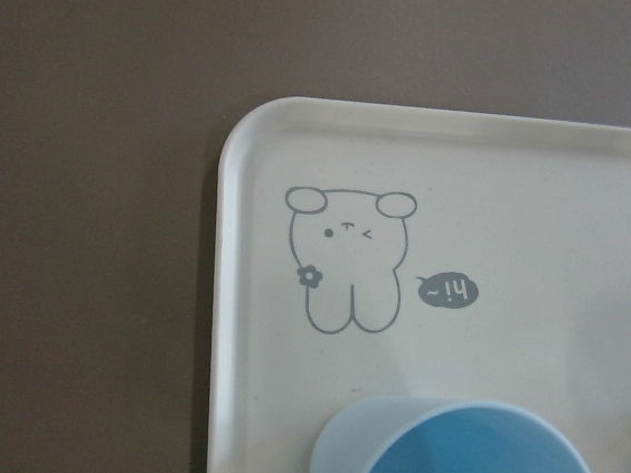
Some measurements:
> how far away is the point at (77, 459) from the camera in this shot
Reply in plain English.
Looks like 19cm.
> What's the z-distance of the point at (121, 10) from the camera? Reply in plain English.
Close to 22cm.
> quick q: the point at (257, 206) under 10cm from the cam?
no
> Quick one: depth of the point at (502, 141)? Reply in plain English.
25cm, roughly.
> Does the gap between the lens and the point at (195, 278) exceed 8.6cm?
yes
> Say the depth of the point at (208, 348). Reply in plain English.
21cm or so.
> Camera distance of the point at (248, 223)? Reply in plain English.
It's roughly 22cm from the lens.
